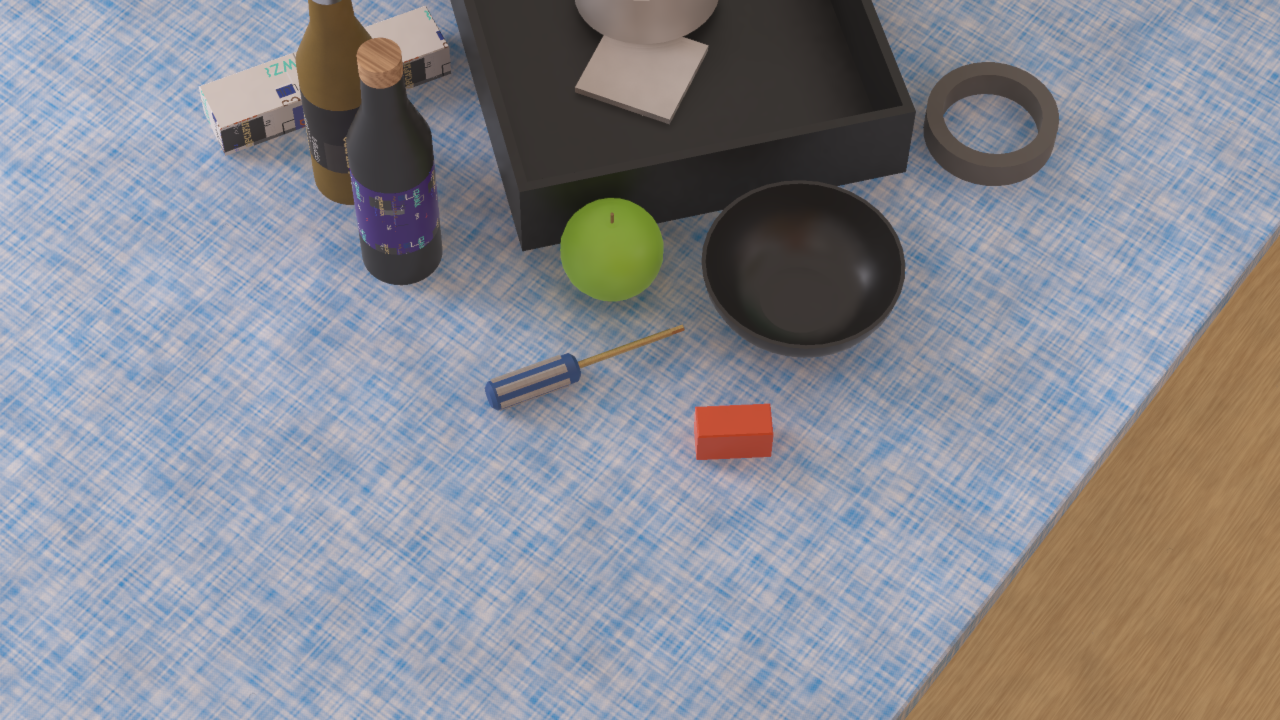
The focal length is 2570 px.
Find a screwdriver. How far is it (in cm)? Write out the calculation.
Location: (553, 374)
Opposite edges: (487, 398), (683, 327)
Span in the image = sqrt((683 - 487)^2 + (398 - 327)^2) = 208 px
Actual span: about 15.4 cm
Distance = focal length * actual span / span in the image = 2570 * 15.4 / 208 = 190.3 cm
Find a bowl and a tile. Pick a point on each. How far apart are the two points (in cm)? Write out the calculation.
Bowl: at (803, 268), depth: about 190.4 cm
Tile: at (642, 75), depth: about 199.2 cm
Difference across the image: about 19.4 cm
Depth difference = 199.2 - 190.4 = 8.8 cm
Total distance = sqrt(difference across the image^2 + depth difference^2) = sqrt(19.4^2 + 8.8^2) = 21.3 cm
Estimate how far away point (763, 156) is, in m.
1.891
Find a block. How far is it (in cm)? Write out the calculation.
Location: (733, 431)
Opposite edges: (694, 433), (772, 430)
Span in the image = sqrt((772 - 694)^2 + (433 - 430)^2) = 78 px
Actual span: about 5.5 cm
Distance = focal length * actual span / span in the image = 2570 * 5.5 / 78 = 181.2 cm
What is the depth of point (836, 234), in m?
1.902
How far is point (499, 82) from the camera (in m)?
1.995
